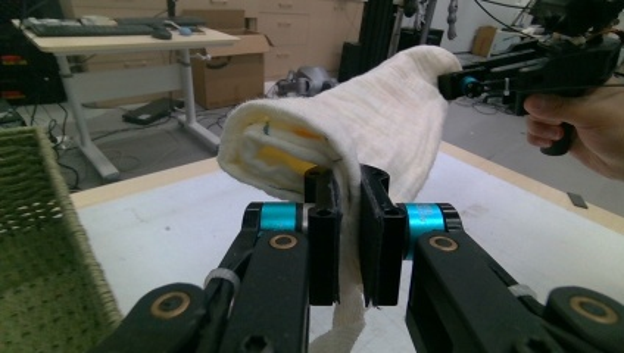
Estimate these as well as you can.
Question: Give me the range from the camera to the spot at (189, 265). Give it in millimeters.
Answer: ~338 mm.

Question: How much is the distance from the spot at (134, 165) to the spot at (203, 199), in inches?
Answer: ~58.1 in.

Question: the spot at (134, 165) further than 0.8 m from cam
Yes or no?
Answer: Yes.

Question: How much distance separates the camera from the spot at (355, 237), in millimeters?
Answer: ~98 mm.

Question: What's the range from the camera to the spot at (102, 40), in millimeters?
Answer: ~1270 mm.

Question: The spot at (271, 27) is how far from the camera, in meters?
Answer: ~2.817 m.

